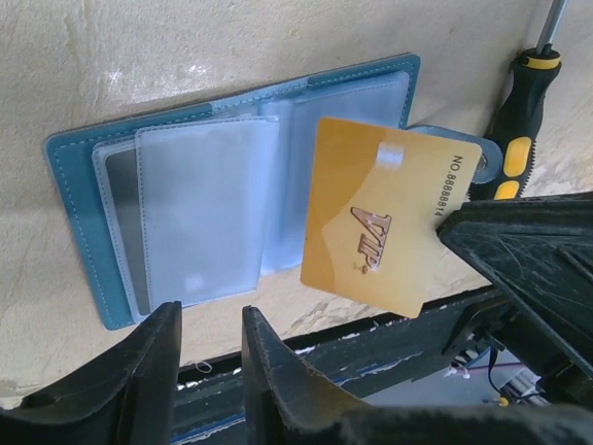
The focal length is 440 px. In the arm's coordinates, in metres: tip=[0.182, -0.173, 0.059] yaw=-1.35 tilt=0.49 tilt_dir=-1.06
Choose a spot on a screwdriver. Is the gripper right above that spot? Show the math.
Screwdriver: pixel (517, 122)
Spot straight below the gripper: (161, 233)
Error right in the picture: about 0.198 m
Error up in the picture: about 0.012 m
Picture right, in the arm's axes = (cos(yaw), sin(yaw)) = (cos(-1.35), sin(-1.35)) = (0.219, -0.976)
Picture up, in the arm's axes = (-sin(yaw), cos(yaw)) = (0.976, 0.219)
Move = error right * picture right + error up * picture up = 0.198 * (0.219, -0.976) + 0.012 * (0.976, 0.219) = (0.055, -0.191) m
Target = tip + move = (0.182, -0.173) + (0.055, -0.191) = (0.237, -0.364) m
Distance to move = sqrt(0.055^2 + (-0.191)^2) = 0.199 m
Lined up (within 0.02 m)? 0.199 >= 0.02, so no
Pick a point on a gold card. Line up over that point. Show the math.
Gold card: pixel (392, 174)
Spot straight below the gripper: (161, 233)
Error right in the picture: about 0.073 m
Error up in the picture: about 0.032 m
Picture right, in the arm's axes = (cos(yaw), sin(yaw)) = (cos(-1.35), sin(-1.35)) = (0.219, -0.976)
Picture up, in the arm's axes = (-sin(yaw), cos(yaw)) = (0.976, 0.219)
Move = error right * picture right + error up * picture up = 0.073 * (0.219, -0.976) + 0.032 * (0.976, 0.219) = (0.047, -0.064) m
Target = tip + move = (0.182, -0.173) + (0.047, -0.064) = (0.229, -0.237) m
Distance to move = sqrt(0.047^2 + (-0.064)^2) = 0.079 m
Lined up already (within 0.02 m)? 0.079 >= 0.02, so no
